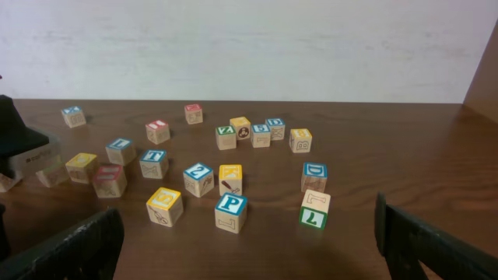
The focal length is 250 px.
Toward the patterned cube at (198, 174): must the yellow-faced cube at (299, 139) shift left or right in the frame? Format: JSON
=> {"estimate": "left"}
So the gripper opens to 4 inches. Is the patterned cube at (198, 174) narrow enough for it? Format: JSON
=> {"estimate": true}
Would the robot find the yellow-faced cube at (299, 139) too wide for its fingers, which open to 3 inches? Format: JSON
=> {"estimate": false}
